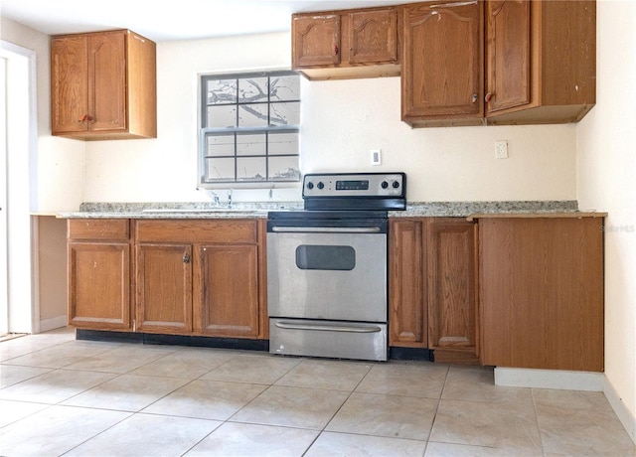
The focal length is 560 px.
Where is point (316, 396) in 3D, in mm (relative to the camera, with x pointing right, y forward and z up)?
(-7, 2525, -756)

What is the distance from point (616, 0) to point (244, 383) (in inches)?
91.9

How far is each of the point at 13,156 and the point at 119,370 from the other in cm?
195

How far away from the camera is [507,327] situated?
8.72 feet

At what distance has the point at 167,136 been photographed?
13.9 feet

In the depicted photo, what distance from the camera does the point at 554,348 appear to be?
2.60 metres

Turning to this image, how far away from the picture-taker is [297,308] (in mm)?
3266

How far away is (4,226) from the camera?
3.99m

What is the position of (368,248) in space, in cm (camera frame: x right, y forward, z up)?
(28, 316, -11)

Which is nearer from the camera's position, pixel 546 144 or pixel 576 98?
pixel 576 98

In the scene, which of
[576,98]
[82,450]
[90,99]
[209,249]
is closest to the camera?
[82,450]

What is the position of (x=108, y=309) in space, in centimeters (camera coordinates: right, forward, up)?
(-135, 362, -52)

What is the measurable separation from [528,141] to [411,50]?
92cm

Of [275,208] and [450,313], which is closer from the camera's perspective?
[450,313]

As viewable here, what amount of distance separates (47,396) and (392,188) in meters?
2.27

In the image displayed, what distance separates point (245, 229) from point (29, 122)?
1.85 metres

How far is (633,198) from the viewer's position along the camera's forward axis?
2.05 metres

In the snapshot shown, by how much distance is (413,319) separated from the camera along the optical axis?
3113 mm

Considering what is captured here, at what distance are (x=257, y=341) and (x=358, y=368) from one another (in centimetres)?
68

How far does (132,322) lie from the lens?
3.57m

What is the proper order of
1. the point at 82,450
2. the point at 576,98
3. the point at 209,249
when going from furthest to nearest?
the point at 209,249, the point at 576,98, the point at 82,450

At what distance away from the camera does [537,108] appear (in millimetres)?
2961

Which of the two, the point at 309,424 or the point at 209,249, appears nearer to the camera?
the point at 309,424
